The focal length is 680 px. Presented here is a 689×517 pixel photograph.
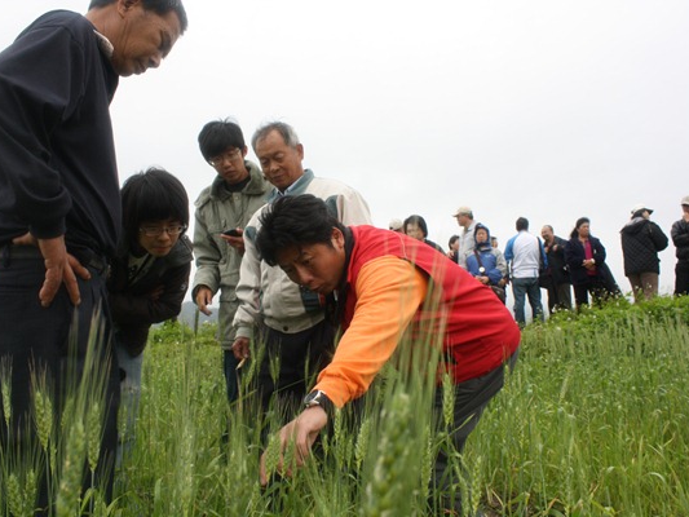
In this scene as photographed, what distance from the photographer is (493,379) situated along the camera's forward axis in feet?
8.32

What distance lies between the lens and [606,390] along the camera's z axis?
3919mm

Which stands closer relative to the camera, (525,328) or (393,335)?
(393,335)

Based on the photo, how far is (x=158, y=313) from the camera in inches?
109

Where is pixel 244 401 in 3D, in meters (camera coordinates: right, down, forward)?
(-0.42, 0.61, 2.86)

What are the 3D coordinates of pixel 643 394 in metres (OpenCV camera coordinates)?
(1.67, 0.76, 3.83)

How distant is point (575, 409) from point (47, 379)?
2.85 meters

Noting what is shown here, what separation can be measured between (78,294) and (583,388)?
2.99m

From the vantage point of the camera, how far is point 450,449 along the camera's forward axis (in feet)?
7.07

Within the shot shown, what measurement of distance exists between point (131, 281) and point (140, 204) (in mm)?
380

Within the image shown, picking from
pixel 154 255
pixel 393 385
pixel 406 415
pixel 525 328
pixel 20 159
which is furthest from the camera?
pixel 525 328

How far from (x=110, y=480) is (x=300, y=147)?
2.15 meters

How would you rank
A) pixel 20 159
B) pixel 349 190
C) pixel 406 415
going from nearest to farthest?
pixel 406 415 → pixel 20 159 → pixel 349 190

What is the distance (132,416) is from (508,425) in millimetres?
1512

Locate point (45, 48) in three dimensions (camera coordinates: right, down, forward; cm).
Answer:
(-84, -59, 189)

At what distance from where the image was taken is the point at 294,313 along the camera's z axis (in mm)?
3224

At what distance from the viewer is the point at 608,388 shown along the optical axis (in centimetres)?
396

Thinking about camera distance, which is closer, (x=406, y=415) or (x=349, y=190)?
(x=406, y=415)

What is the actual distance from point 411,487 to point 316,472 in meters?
0.87

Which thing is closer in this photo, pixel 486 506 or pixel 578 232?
pixel 486 506

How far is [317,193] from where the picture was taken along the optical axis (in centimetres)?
347

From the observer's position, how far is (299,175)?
11.8 feet

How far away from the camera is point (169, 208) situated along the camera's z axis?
2.61m
